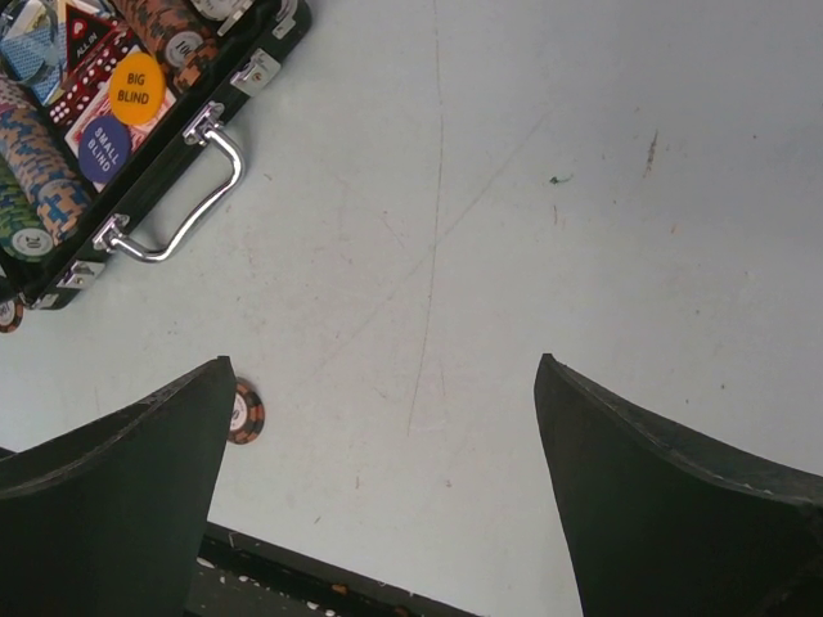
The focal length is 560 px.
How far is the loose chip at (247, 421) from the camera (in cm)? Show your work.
Real span ≈ 3.9 cm
Edges: (244, 444), (252, 386)
Span in the image = √((252 - 244)² + (444 - 386)²) = 59 px
Distance from the camera = focal length · real span / span in the image = 560 · 3.9 / 59 = 37.0 cm
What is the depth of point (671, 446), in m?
0.09
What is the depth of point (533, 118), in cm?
30.6
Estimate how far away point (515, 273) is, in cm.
31.0
